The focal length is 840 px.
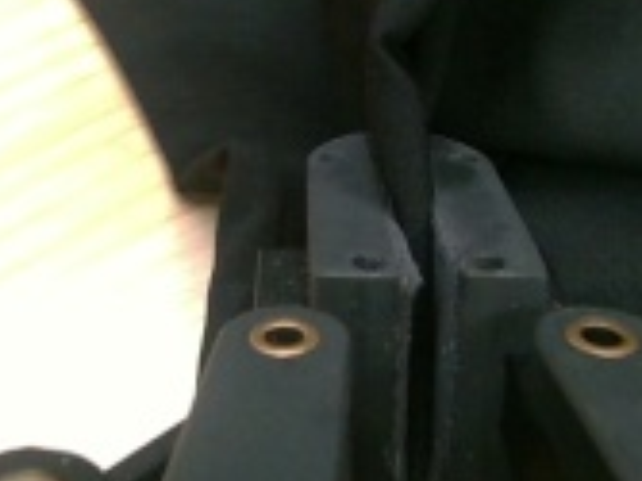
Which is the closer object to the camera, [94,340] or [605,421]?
[605,421]

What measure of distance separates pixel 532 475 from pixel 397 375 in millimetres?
15

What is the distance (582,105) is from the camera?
0.141m

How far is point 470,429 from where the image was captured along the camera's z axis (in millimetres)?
84

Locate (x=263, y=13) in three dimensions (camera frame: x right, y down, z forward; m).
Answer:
(-0.011, -0.043, 0.155)

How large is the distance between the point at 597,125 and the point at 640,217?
0.017 metres

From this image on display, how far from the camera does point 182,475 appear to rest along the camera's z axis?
0.193ft

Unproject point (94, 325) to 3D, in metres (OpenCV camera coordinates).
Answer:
(-0.037, 0.014, 0.137)

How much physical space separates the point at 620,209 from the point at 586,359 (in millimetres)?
71

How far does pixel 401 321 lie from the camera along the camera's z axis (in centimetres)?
8.1

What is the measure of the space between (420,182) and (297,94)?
54 mm

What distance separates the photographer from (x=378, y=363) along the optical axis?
82mm

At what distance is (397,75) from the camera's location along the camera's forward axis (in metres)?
0.099

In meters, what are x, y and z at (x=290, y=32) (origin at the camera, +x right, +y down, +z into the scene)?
(-0.006, -0.038, 0.151)

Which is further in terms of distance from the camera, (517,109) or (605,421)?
(517,109)

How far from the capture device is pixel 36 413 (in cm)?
13.2

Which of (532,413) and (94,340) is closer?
(532,413)

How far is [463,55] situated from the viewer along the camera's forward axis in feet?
0.429

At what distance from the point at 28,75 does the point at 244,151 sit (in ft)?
0.176

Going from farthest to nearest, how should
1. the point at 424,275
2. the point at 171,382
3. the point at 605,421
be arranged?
the point at 171,382 → the point at 424,275 → the point at 605,421

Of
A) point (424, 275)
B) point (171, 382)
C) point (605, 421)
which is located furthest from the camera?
point (171, 382)

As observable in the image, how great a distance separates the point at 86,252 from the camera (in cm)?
14.2
